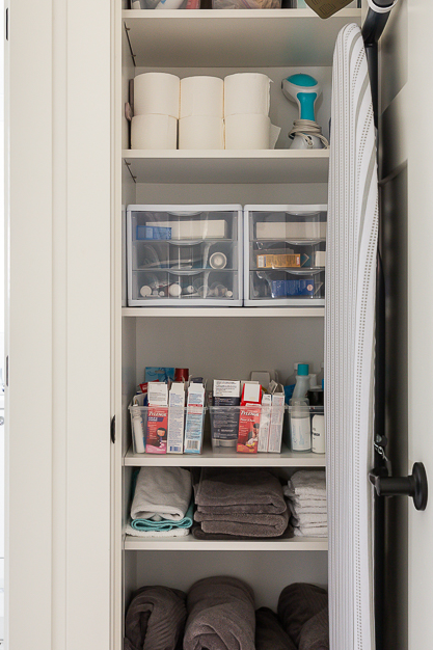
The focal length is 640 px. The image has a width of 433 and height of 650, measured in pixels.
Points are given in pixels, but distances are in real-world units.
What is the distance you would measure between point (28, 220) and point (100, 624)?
0.87 m

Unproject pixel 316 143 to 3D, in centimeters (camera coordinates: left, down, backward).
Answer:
(-24, -43, -157)

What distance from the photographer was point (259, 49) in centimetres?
170

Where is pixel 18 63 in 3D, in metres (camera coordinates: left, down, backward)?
(0.41, -0.53, -1.41)

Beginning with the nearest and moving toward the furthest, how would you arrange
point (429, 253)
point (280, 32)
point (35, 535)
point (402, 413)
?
point (429, 253) < point (402, 413) < point (35, 535) < point (280, 32)

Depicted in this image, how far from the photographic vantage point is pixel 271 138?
5.62ft

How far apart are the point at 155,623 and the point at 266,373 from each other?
703mm

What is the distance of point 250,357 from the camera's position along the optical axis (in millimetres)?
1818

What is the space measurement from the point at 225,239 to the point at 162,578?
98 centimetres

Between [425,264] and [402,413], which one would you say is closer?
[425,264]

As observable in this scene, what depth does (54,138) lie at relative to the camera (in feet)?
4.60

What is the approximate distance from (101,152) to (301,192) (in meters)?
0.64

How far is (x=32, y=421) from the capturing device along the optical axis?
1.36 metres

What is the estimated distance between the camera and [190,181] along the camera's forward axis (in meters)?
1.79

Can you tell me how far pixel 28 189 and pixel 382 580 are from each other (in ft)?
3.44

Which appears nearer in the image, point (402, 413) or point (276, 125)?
point (402, 413)

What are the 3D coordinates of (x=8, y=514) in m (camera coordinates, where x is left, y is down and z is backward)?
(0.44, 0.41, -1.36)

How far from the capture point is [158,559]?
1.79 meters

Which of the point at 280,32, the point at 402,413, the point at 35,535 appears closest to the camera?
the point at 402,413

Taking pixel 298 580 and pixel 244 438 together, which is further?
pixel 298 580

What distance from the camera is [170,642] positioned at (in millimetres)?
1482

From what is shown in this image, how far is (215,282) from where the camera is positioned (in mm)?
1527

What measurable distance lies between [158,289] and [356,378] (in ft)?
2.15
